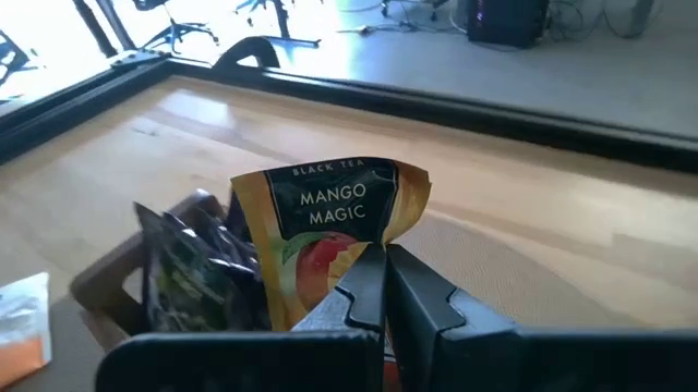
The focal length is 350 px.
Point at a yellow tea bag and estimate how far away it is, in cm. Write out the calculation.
Position in the image: (325, 207)
Opposite edges: (259, 254), (424, 206)
Size in pixels = sqrt((424 - 259)**2 + (254 - 206)**2) = 172 px
Physical size ~ 5.6 cm
Depth = focal length * physical size / size in pixels = 350 * 5.6 / 172 = 11.4 cm
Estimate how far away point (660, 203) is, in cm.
22.1
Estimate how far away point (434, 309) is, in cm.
6.5
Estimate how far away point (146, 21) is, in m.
2.92
